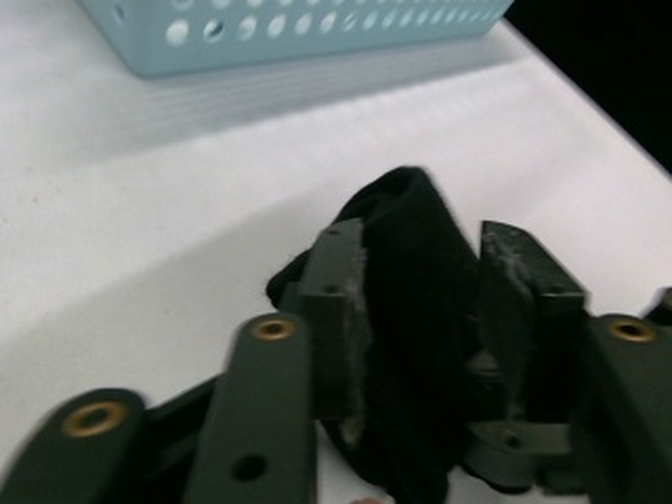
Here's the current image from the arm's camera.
Q1. What is the distance between the camera and the black sock at column 408, row 305, in cm?
A1. 10.6 centimeters

Q2. Tell me how far into the scene pixel column 183, row 28 sits, measured from the camera. In cm, please.
A2. 17.1 centimeters

Q3. Quick one: depth of pixel column 423, row 442, in cm?
A3. 11.0 centimeters

Q4. need distance the black sock at column 408, row 305 to pixel column 183, row 28
In cm, please.
A4. 13.6 centimeters

Q5. Quick one: pixel column 582, row 106 or pixel column 412, row 435, which is farther out from the camera?
A5. pixel column 582, row 106

Q6. From where this photo was taken, how far away is pixel column 416, row 213, in cm?
A6. 10.5 centimeters

Q7. For this image, is pixel column 45, row 307 less than 17 centimeters away from the camera?
A7. yes

Q8. I want to know how far pixel column 114, row 341 is from the camera. In cm, please.
A8. 13.0 centimeters

